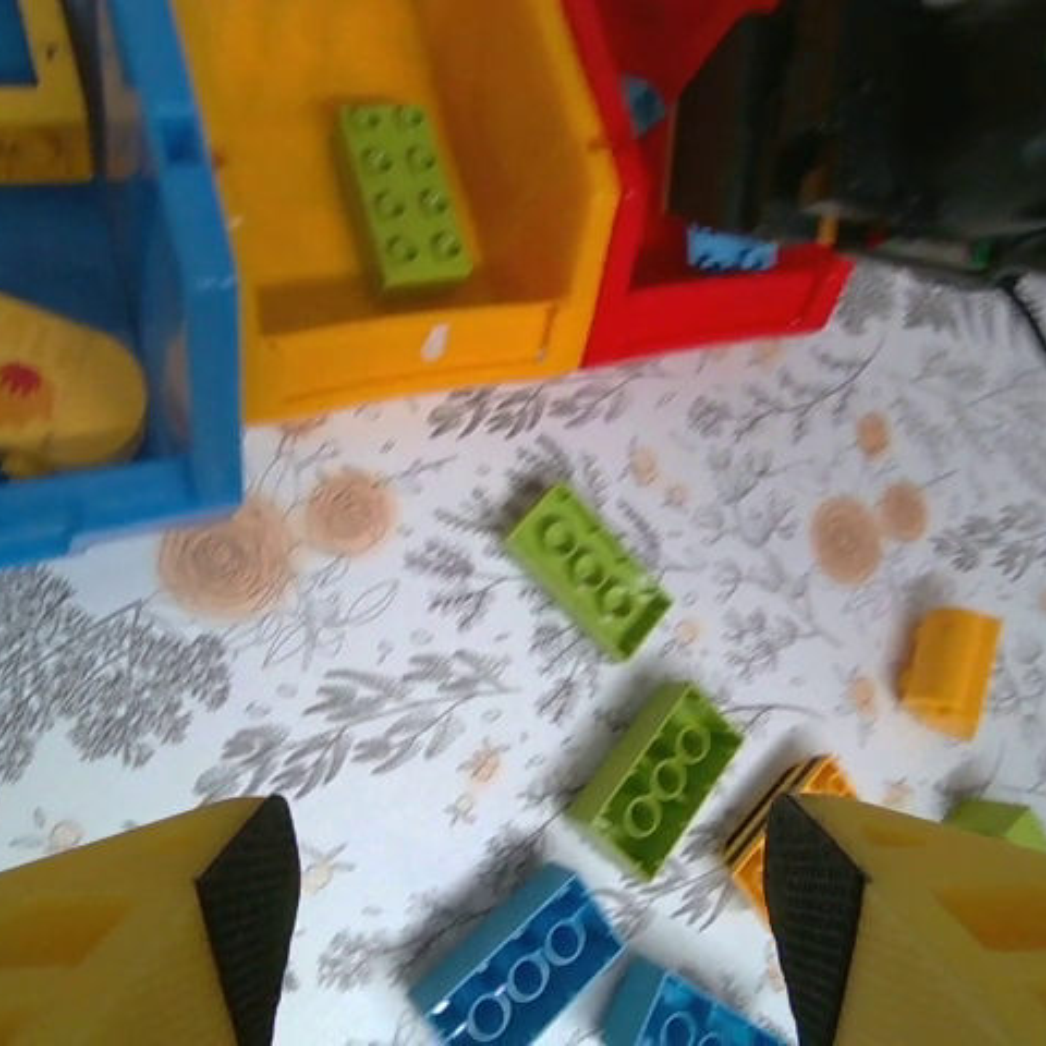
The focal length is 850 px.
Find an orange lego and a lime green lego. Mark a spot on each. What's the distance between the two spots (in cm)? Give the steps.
Orange lego: pixel (946, 676), depth: about 35.3 cm
Lime green lego: pixel (399, 184), depth: about 28.9 cm
Gap across the image: about 28.4 cm
Depth gap = 35.3 - 28.9 = 6.4 cm
Total distance = sqrt(gap across the image^2 + depth gap^2) = sqrt(28.4^2 + 6.4^2) = 29.1 cm
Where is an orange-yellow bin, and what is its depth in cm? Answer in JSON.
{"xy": [491, 66], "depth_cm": 28.3}
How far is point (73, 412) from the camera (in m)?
0.223
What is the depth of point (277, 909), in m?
0.088
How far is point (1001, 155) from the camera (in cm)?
18.8
